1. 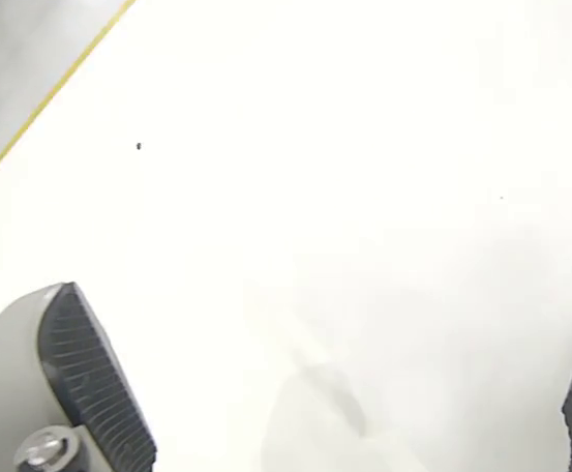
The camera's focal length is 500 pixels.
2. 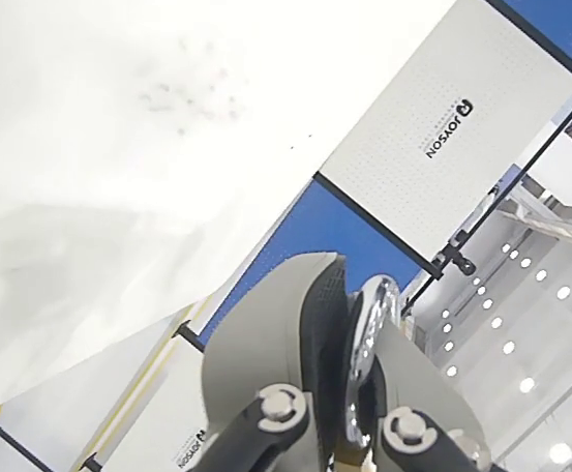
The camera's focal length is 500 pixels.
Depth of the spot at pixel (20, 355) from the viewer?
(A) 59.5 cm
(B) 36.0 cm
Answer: (B)
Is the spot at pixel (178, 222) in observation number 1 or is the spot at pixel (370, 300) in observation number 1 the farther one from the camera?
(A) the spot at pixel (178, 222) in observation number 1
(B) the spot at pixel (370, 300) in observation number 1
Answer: (A)
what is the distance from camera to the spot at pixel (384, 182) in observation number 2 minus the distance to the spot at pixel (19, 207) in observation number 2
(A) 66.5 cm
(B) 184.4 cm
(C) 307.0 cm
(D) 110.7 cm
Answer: (C)
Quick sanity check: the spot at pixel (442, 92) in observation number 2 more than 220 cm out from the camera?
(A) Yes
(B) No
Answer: (A)
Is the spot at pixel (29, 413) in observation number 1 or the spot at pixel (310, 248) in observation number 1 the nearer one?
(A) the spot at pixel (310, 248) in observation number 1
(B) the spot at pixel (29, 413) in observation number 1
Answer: (B)
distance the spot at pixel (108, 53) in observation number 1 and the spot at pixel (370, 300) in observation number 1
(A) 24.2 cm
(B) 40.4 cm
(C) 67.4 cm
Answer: (A)
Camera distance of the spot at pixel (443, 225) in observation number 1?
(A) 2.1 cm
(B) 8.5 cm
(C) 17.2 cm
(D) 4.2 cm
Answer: (C)
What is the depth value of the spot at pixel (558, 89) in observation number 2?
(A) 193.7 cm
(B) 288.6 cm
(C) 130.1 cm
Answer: (B)
